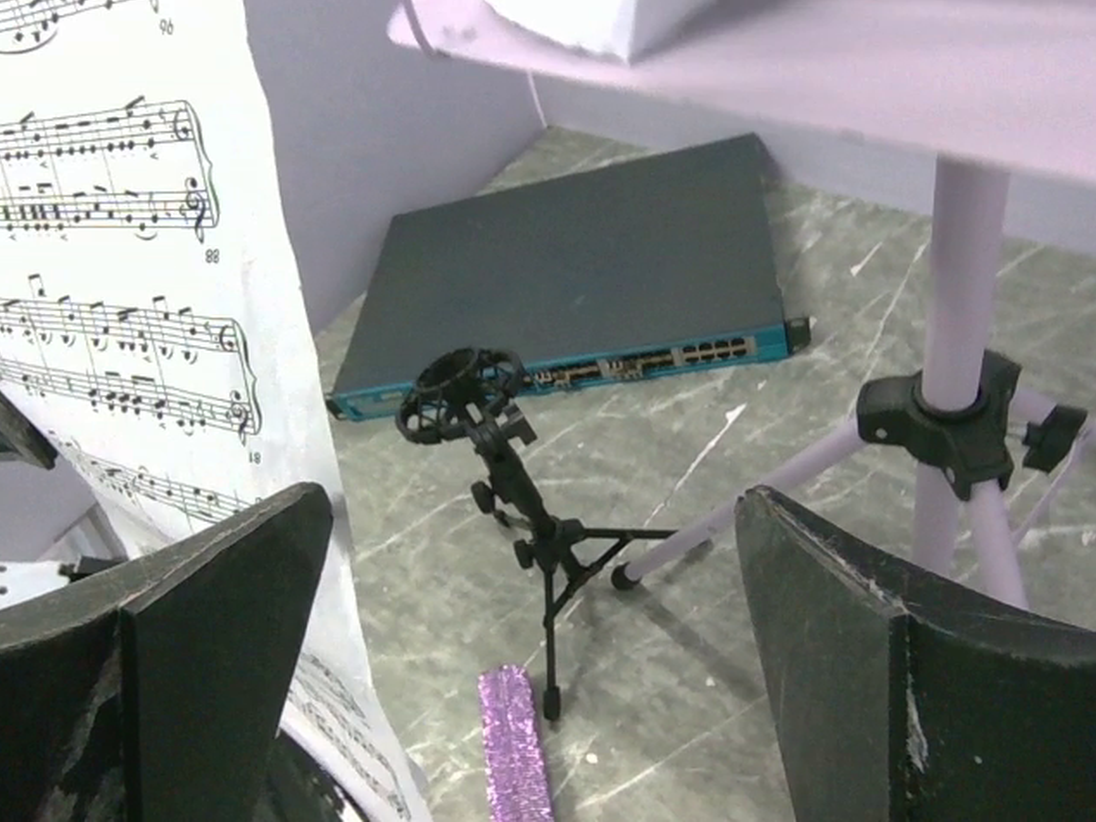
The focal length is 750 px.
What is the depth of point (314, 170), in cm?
85.3
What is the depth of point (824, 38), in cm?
14.5
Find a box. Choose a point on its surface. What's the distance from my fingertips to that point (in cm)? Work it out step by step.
Where the fingertips would meet: at (531, 498), depth ≈ 14.9 cm
Box: at (575, 270), depth ≈ 75.8 cm
Forward = object depth - fingertip depth = 75.8 - 14.9 = 60.9 cm
Right of the fingertips ≈ 2.1 cm
Down from the fingertips ≈ -15.4 cm
Straight-line distance = sqrt(forward^2 + right^2 + down^2) = sqrt(60.9^2 + 2.1^2 + (-15.4)^2) = 62.9 cm
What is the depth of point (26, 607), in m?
0.084
